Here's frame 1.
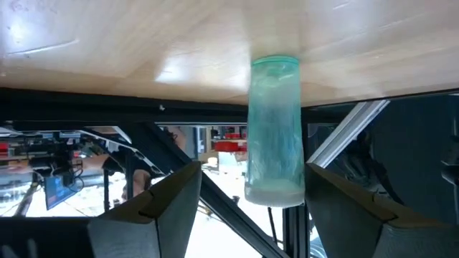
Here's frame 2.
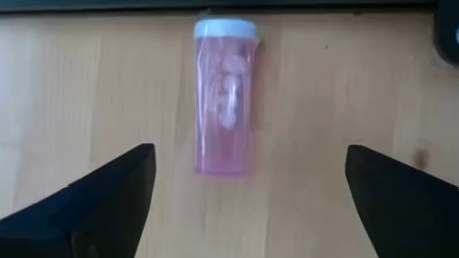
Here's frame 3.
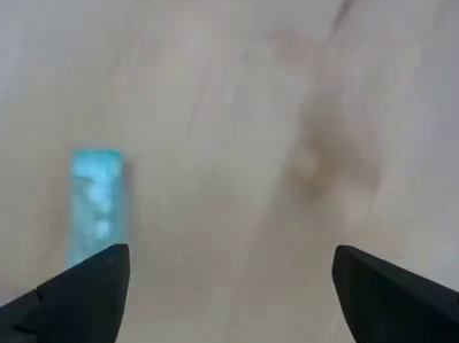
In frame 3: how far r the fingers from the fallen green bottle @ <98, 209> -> 9.3 centimetres, roughly.
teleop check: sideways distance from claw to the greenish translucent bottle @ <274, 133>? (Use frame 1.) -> Should be 0.8 centimetres right.
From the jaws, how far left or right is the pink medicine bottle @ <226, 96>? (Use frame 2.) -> 1.0 centimetres left, approximately.
